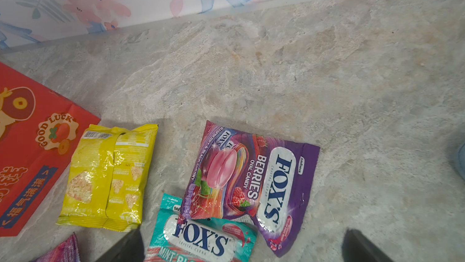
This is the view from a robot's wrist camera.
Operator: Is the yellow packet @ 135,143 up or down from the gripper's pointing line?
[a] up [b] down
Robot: b
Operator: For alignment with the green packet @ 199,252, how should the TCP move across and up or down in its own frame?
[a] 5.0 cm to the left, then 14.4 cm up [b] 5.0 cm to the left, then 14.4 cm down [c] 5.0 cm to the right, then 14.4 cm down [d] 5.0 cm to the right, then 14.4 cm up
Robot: b
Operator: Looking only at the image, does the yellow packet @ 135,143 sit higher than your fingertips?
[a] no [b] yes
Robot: b
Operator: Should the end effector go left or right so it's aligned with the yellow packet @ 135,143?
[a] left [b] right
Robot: a
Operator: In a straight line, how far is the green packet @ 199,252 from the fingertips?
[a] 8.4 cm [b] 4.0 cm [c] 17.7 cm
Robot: c
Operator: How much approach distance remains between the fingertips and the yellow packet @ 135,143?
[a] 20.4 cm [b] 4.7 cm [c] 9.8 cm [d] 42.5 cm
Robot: a
